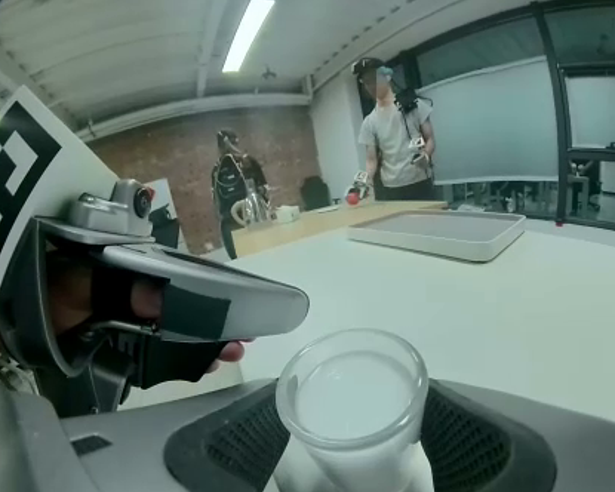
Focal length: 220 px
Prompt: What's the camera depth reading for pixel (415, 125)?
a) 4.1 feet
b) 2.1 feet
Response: a) 4.1 feet

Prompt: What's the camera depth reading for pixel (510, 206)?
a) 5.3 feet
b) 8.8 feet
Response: a) 5.3 feet

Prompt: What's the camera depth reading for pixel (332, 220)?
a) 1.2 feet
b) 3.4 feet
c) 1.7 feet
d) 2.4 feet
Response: b) 3.4 feet

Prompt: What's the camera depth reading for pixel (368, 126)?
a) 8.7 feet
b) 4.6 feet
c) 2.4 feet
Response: b) 4.6 feet

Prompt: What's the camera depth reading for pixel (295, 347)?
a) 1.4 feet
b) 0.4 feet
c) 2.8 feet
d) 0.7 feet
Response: d) 0.7 feet

